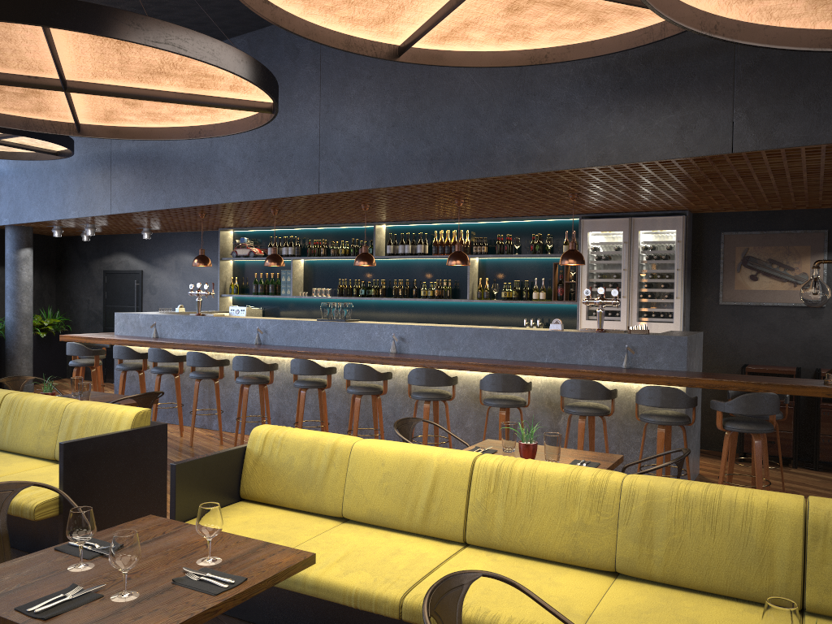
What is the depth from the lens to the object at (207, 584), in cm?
243.1
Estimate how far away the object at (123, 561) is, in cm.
229.0
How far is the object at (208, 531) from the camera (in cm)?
259.9
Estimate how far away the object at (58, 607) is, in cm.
225.8
